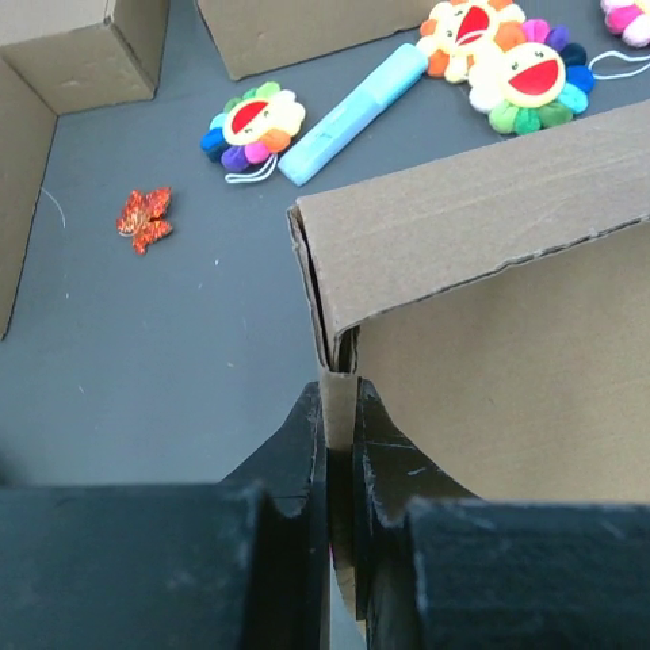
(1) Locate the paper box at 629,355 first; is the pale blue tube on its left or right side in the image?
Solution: left
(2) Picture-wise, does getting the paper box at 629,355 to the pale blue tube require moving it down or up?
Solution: up
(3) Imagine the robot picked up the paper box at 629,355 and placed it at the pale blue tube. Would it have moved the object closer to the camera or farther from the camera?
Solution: farther
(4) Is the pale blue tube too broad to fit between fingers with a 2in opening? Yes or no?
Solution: no
